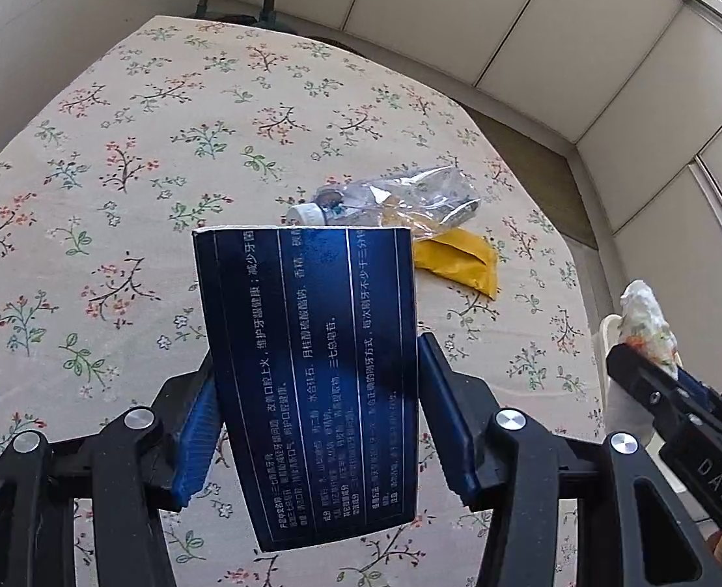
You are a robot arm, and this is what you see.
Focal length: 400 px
which nearer the dark blue toothpaste box at column 308, row 372 or the floral tablecloth at column 100, row 208 - the dark blue toothpaste box
the spot at pixel column 331, row 42 range from camera - 0.923 m
the spot at pixel column 433, row 216 z distance from camera - 0.331 m
the spot at pixel column 555, row 21 z distance from camera - 0.779 m
